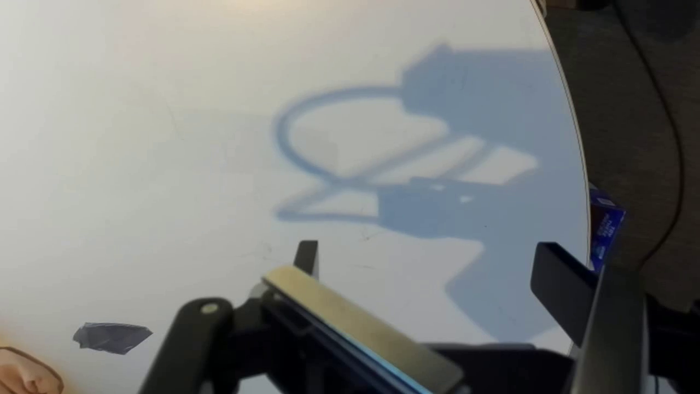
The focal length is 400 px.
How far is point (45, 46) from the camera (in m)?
0.254
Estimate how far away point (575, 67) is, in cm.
92.8
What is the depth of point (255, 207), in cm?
29.7
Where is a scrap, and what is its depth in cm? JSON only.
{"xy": [112, 337], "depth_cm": 37.0}
